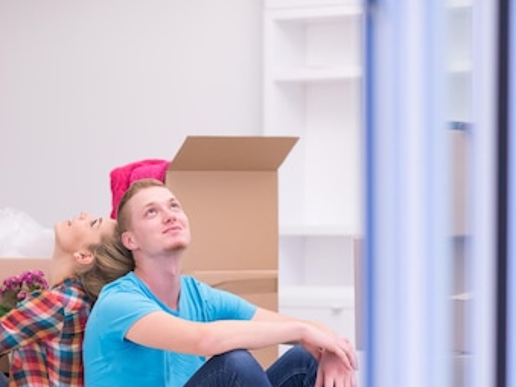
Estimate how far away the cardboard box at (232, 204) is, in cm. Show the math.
Edge pixels: (234, 136), (234, 271)
Actual size ≈ 29.5 cm
Size in the image = 271 - 136 = 135 px
Focal length ≈ 2740 px
Distance from the camera = focal length × actual size / size in the image = 2740 × 29.5 / 135 = 598.7 cm
